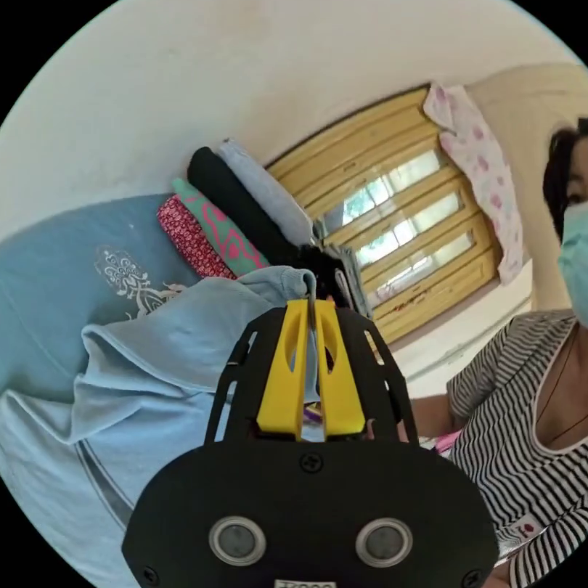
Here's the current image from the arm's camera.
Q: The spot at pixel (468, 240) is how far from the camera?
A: Approximately 1.329 m.
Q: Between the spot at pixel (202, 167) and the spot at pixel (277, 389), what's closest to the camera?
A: The spot at pixel (277, 389).
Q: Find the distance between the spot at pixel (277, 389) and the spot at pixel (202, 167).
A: Approximately 0.551 m.
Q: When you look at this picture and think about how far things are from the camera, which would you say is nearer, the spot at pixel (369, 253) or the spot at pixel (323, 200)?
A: The spot at pixel (323, 200).
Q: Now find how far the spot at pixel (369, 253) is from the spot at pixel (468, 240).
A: Approximately 0.939 m.
